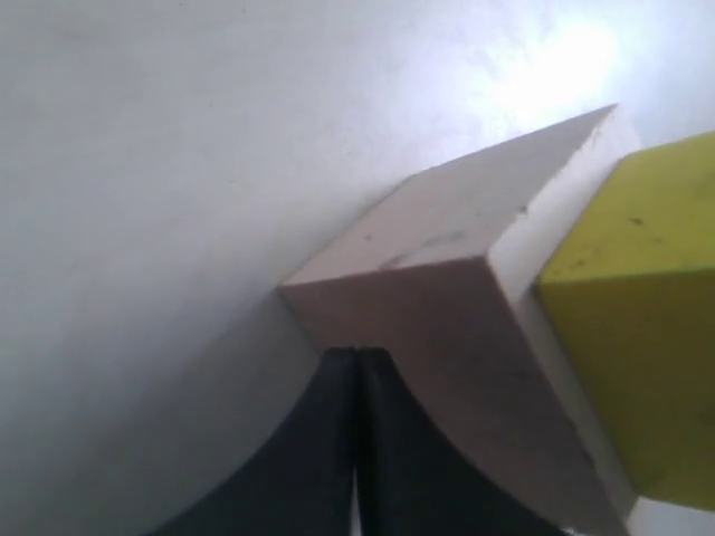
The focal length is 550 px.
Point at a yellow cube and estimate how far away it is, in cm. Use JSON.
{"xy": [637, 336], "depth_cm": 10.5}
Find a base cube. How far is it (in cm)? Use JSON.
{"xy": [447, 303], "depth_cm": 12.2}
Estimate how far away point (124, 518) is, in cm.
13.5
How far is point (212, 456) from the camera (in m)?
0.151
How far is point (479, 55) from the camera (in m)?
0.253
